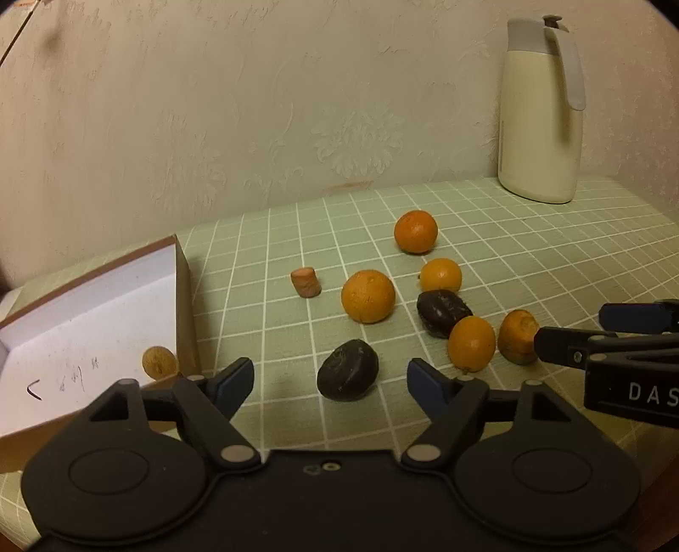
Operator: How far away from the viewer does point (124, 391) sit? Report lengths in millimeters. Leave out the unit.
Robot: 77
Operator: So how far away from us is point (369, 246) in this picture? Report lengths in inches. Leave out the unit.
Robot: 12.8
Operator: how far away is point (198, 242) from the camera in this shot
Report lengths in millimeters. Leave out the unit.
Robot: 383
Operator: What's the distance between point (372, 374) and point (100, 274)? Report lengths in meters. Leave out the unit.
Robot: 0.316
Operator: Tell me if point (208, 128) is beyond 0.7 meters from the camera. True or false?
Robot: False
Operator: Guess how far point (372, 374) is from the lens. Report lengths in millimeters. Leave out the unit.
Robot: 176
